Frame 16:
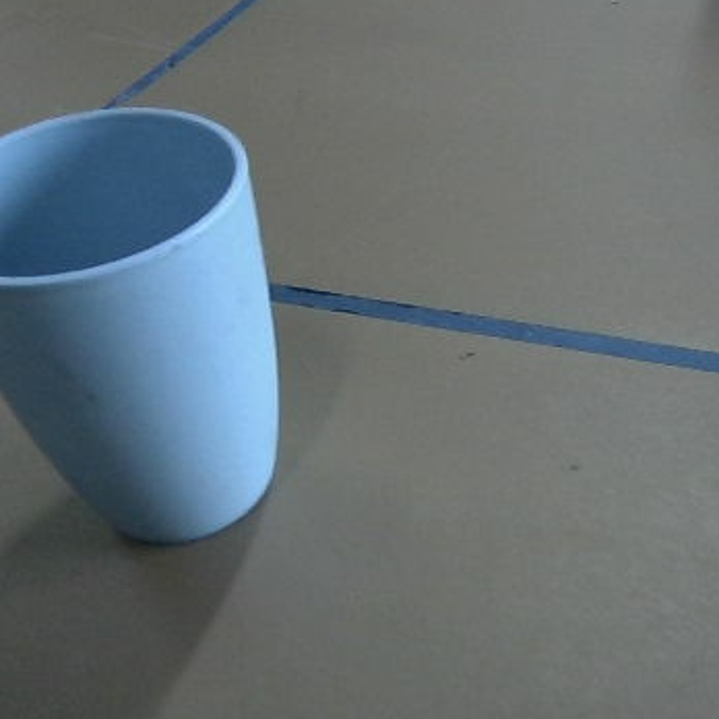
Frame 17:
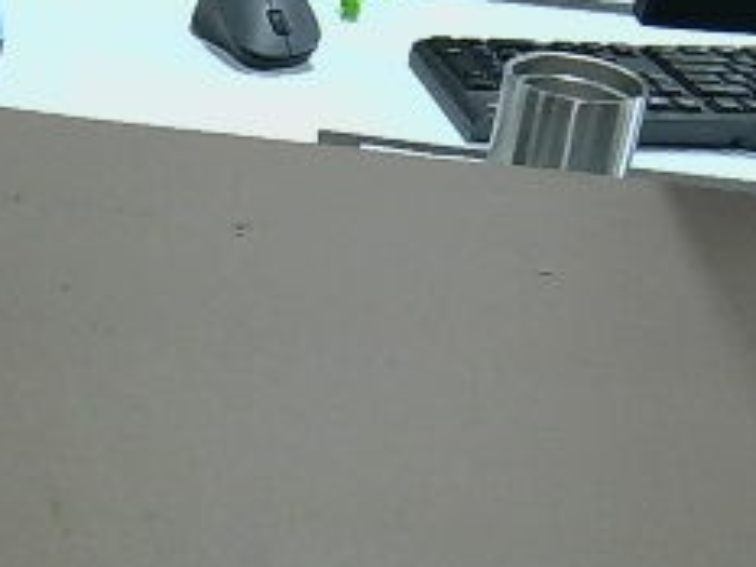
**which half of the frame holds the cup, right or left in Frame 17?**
Right

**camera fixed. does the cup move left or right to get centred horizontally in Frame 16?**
Right

